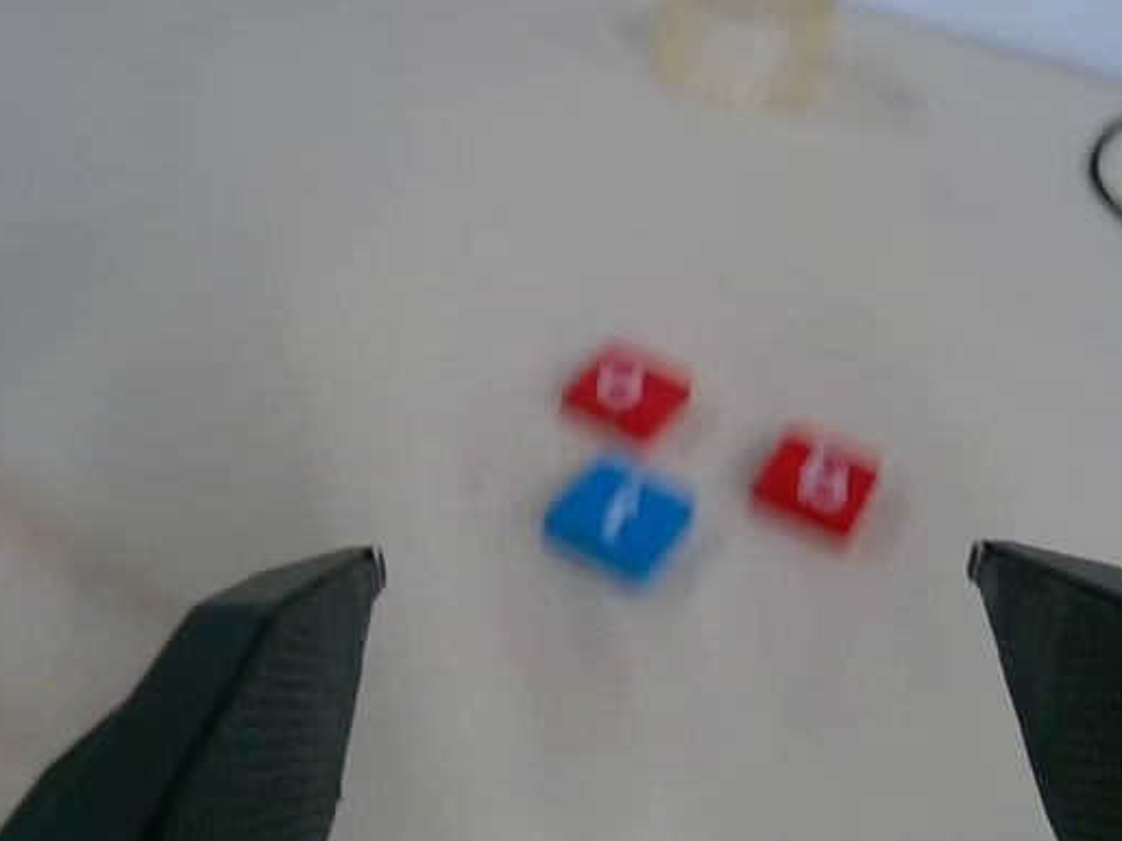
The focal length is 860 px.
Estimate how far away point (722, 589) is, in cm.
23.0
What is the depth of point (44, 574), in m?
0.216
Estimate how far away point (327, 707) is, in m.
0.087
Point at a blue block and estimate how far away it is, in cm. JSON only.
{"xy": [622, 519], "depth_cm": 24.0}
